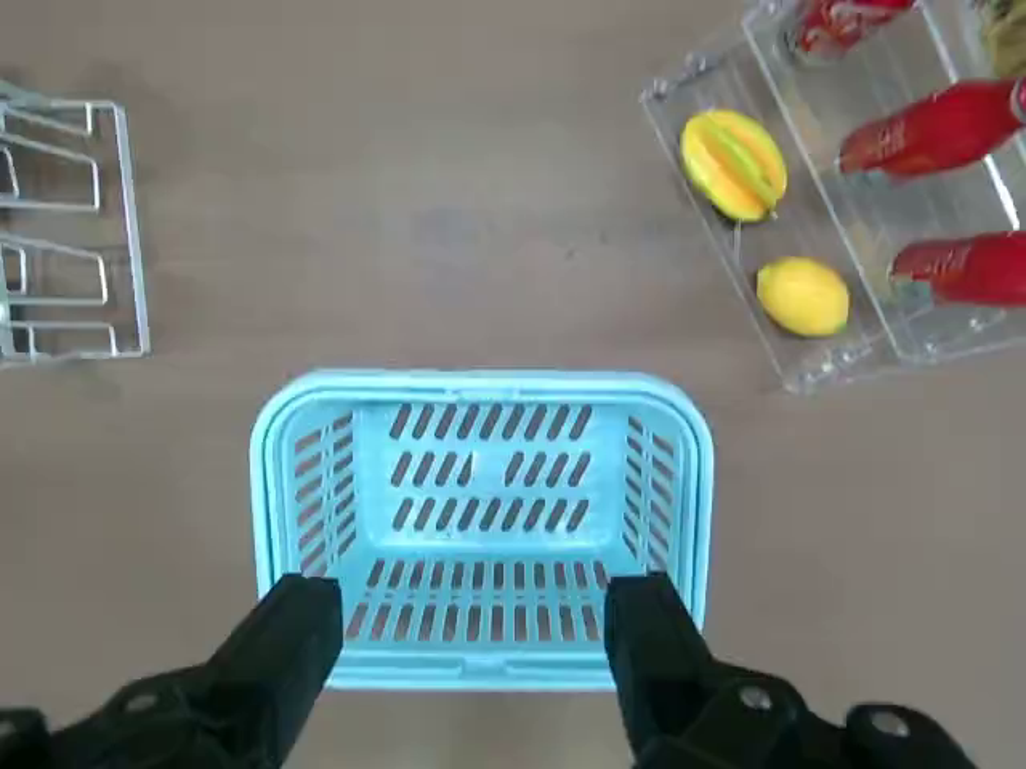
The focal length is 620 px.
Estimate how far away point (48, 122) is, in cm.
55.8
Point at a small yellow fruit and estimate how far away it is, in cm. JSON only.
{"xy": [802, 297], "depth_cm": 54.0}
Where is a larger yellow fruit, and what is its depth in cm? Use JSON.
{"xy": [735, 161], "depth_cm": 51.3}
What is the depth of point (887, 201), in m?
0.574
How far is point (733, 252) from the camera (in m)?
0.585
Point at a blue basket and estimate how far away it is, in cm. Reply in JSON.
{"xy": [481, 385], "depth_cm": 42.7}
